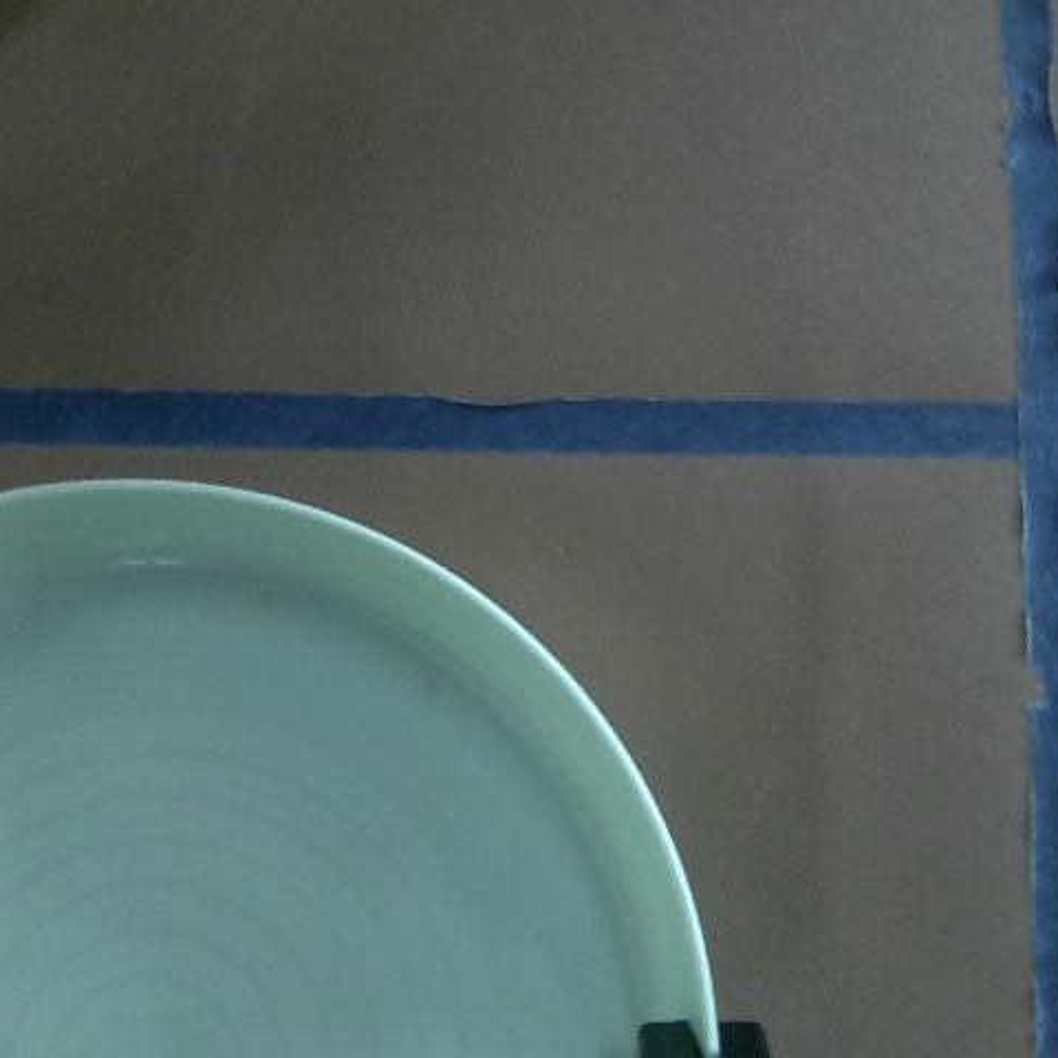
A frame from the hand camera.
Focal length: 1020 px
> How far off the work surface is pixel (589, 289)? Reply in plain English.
It's 0.0 centimeters up.
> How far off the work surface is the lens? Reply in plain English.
The camera is at 17.4 centimeters.
